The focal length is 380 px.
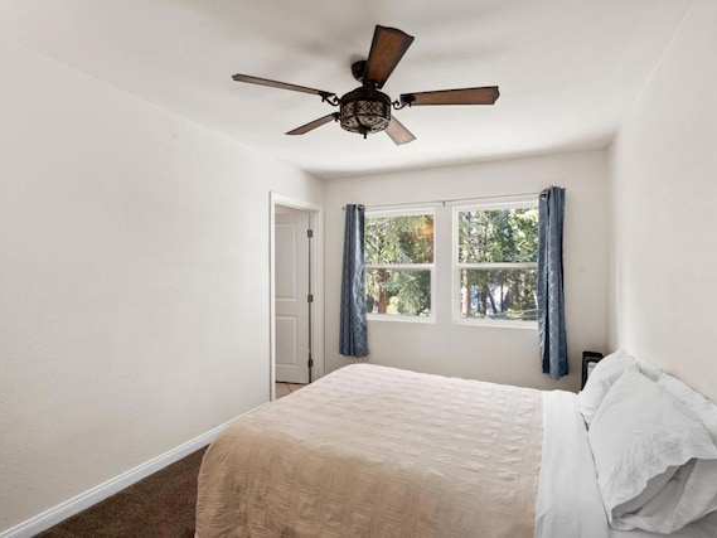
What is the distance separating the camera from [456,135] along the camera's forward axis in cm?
310

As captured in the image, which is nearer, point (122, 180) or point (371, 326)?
point (122, 180)

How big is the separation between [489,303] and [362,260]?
4.71 ft

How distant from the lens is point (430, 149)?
11.3 ft

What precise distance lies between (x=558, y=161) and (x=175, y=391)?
149 inches

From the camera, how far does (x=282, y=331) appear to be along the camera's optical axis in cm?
466

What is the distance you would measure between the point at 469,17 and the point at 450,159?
2.14m

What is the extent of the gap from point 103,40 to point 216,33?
0.57 meters

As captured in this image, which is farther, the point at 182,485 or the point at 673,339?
the point at 182,485

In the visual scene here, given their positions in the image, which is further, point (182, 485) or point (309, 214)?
point (309, 214)

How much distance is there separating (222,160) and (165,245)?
89 cm

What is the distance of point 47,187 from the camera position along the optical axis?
6.69ft

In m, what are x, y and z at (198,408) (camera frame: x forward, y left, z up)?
(2.96, 1.23, -1.08)

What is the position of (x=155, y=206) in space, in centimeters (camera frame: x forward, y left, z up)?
(262, 138, 43)

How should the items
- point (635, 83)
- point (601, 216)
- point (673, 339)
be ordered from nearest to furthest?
point (673, 339) < point (635, 83) < point (601, 216)

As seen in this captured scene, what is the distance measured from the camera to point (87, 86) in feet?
7.20

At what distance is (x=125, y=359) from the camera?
242cm

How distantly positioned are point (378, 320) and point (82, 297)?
283cm

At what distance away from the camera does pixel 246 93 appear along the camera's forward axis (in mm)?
2385

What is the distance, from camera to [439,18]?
1667 mm

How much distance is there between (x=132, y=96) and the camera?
243cm

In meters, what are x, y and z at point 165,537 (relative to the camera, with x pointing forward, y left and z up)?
(1.96, 0.98, -1.37)

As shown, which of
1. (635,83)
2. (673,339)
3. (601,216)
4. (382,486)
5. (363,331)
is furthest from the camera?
(363,331)
